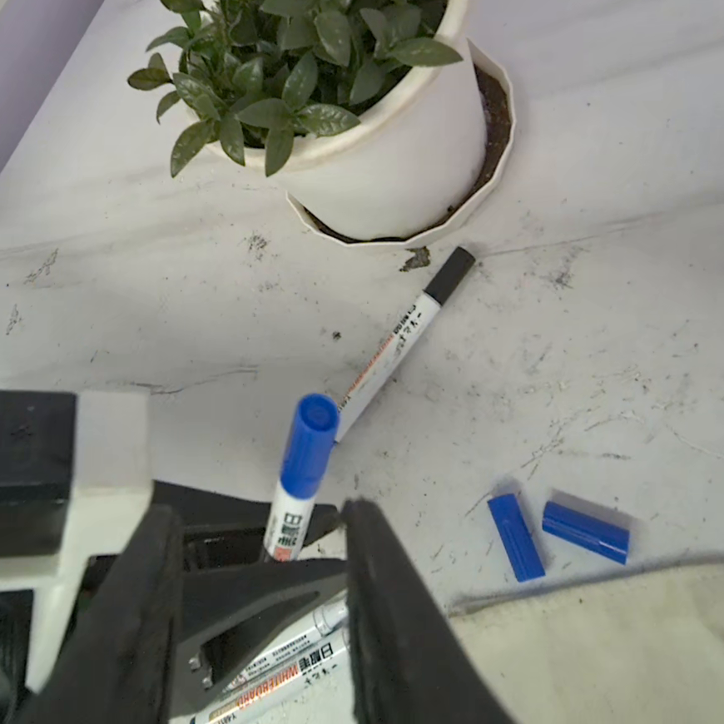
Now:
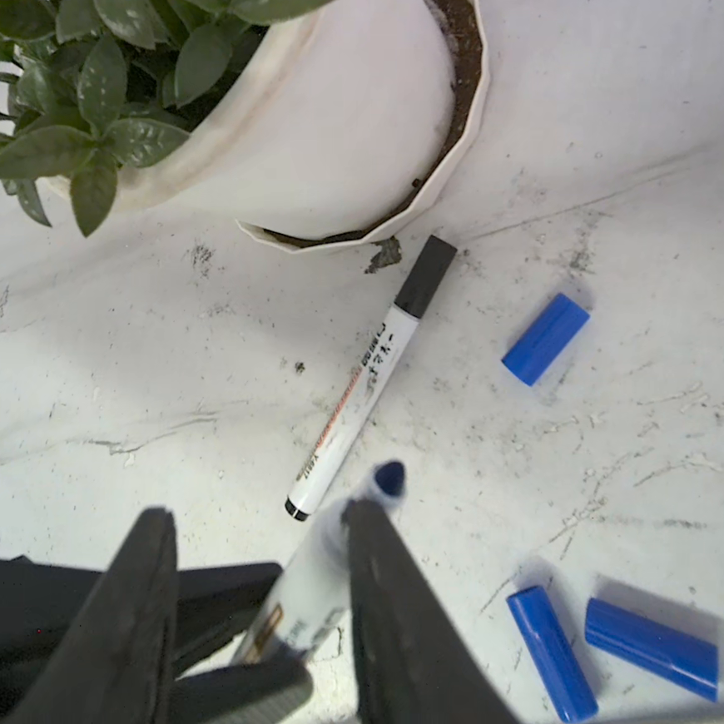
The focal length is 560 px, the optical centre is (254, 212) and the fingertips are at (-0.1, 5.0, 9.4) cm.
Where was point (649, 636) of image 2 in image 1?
[586, 525]
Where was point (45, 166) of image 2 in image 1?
[270, 122]
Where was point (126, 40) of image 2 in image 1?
[328, 57]
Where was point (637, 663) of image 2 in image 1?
[575, 542]
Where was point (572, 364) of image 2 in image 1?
[549, 347]
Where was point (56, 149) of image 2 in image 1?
[274, 113]
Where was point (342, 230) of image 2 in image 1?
[389, 234]
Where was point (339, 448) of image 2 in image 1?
[367, 393]
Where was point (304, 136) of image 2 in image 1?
[401, 149]
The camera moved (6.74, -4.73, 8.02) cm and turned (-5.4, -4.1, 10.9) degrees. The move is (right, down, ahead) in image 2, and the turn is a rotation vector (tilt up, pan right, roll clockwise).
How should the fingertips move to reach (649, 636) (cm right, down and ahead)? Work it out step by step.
Same point in image 1: (586, 525)
Lens distortion: small
Without the rotation = (586, 525) rotated by (5.4, 4.1, -10.9) degrees = (676, 401)
Shift in y = 401 - 636 = -235 px
Pixels from centre = 401 - 212 = 189 px
Depth = (focal length * move down - pixels from centre * move ahead) / shift = (560 * (-4.73) - 189 * 8.02) / (-235) = (-2648.8 - 1515.78) / (-235) = -4164.58 / (-235) = 17.7 cm
Right of the camera: about 12.5 cm
Down from the camera: about 12.6 cm
Offset = (right, down, depth) - fingertips = (12.5, 12.6, 17.7) - (-0.1, 5.0, 9.4) = (12.6, 7.6, 8.3) cm
Between the fingers? no
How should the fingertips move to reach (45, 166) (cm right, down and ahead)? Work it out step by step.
Same point in image 1: (270, 122)
Lens distortion: small
Without the rotation = (270, 122) rotated by (5.4, 4.1, -10.9) degrees = (288, 61)
Shift in x = 288 - 45 = 243 px
Pixels from centre = 288 - 254 = 34 px
Depth = (focal length * move right - pixels from centre * move ahead) / shift = (560 * 6.74 - 34 * 8.02) / 243 = (3774.4 - 272.68) / 243 = 3501.72 / 243 = 14.4 cm
Right of the camera = (x - centre x) * depth / focal length = (45 - 254) * 14.4 / 560 = -5.4 cm
Down from the camera = (y - centre y) * depth / focal length = (166 - 212) * 14.4 / 560 = -1.2 cm
Offset = (right, down, depth) - fingertips = (-5.4, -1.2, 14.4) - (-0.1, 5.0, 9.4) = (-5.3, -6.2, 5.0) cm
Between the fingers? no
